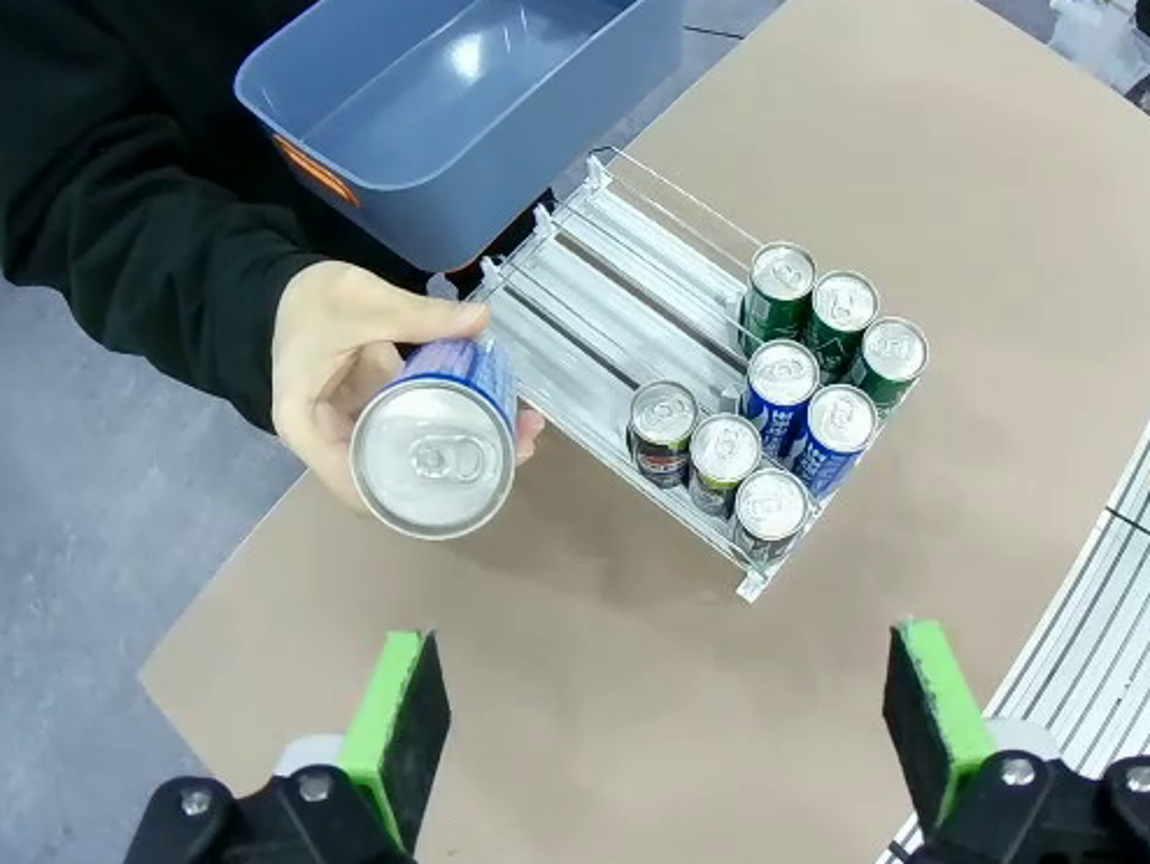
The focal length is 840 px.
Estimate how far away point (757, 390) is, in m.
0.598
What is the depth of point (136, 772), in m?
1.348
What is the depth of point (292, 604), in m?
0.669
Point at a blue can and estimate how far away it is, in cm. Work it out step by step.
Position in the image: (841, 411)
Endpoints: (806, 427), (860, 454)
Apparent size = √((860 − 806)² + (454 − 427)²) = 60 px
True size ≈ 4.3 cm
Depth = focal length × true size / apparent size = 840 × 4.3 / 60 = 60.2 cm
